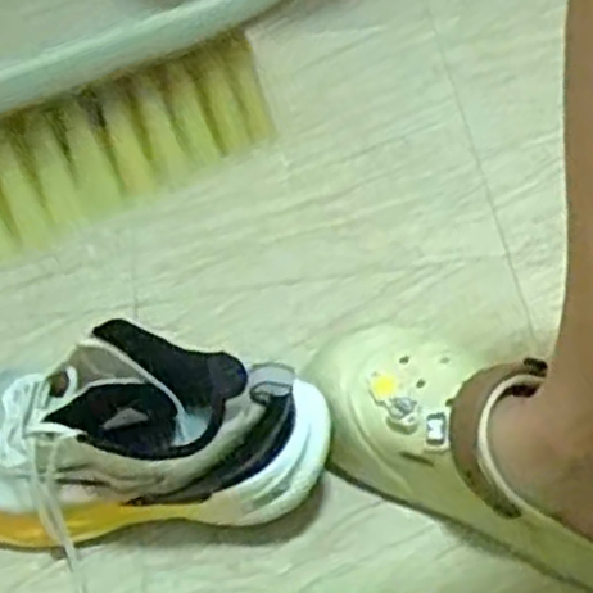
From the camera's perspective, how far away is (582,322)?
51.4 centimetres

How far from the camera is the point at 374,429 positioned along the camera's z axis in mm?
621

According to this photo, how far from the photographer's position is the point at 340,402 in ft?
2.038

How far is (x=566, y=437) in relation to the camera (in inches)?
21.77

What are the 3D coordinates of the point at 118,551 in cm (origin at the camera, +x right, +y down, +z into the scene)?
(-11.7, 16.7, 64.2)

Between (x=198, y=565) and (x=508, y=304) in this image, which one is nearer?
(x=198, y=565)

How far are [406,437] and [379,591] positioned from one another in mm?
99

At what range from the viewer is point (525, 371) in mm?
604

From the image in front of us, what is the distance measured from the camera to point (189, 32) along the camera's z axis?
0.486ft

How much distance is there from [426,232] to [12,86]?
66.2 cm

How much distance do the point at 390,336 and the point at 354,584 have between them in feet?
0.524

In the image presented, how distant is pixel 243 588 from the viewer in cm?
62.5

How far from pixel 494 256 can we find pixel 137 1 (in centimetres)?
50.9

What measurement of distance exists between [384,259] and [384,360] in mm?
142

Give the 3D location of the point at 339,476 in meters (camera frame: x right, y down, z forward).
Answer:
(0.029, 0.120, 0.655)

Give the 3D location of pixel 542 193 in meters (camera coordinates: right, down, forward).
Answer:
(0.203, -0.085, 0.804)

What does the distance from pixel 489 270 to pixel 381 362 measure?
16.9 cm

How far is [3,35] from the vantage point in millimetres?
963

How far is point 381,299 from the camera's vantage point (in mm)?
741
